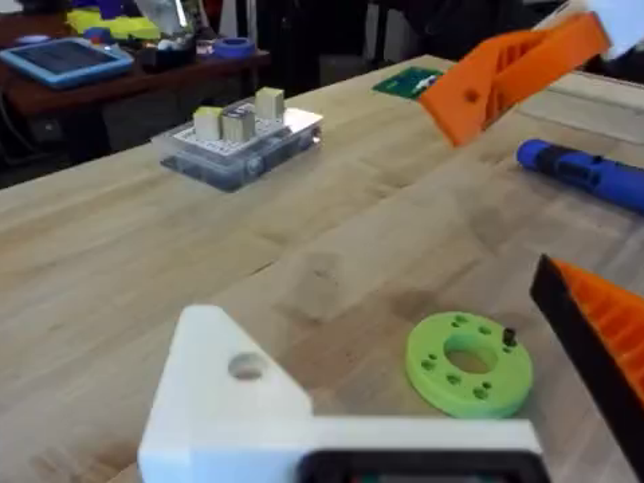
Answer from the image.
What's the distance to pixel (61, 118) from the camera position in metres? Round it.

1.07 meters

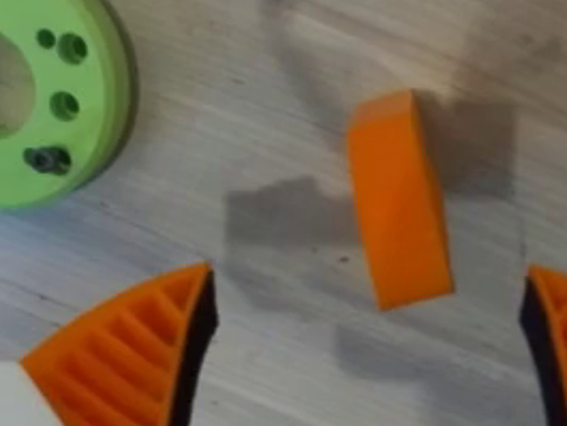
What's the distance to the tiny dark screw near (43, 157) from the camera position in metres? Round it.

0.26 meters

